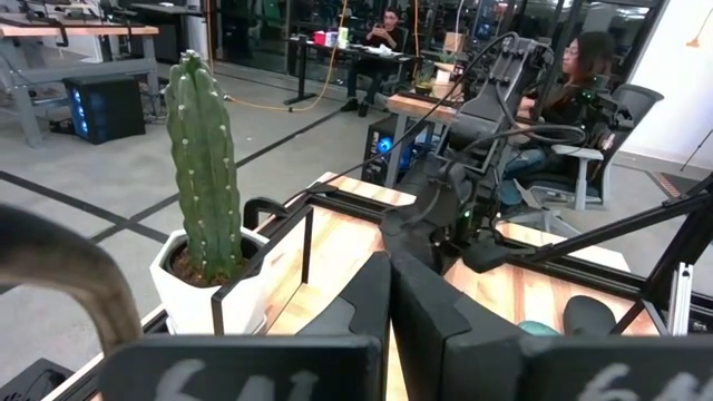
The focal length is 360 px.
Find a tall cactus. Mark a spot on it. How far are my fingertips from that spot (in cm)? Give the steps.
Where the fingertips would meet: pixel (392, 267), depth ≈ 11.0 cm
Tall cactus: pixel (198, 120), depth ≈ 35.9 cm
Forward = object depth - fingertip depth = 35.9 - 11.0 = 24.9 cm
Right of the fingertips ≈ -17.0 cm
Down from the fingertips ≈ -10.2 cm
Straight-line distance = √(forward² + right² + down²) = √(24.9² + (-17.0)² + (-10.2)²) = 31.8 cm
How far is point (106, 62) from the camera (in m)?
3.360
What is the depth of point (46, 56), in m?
3.150
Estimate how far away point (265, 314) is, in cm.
55.4
